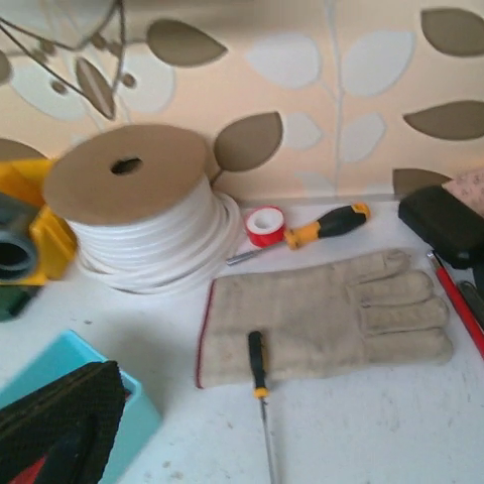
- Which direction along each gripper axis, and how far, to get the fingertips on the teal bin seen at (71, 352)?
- 0.217 m left, 0.182 m down and 0.200 m forward
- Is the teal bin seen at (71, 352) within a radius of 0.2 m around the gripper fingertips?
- No
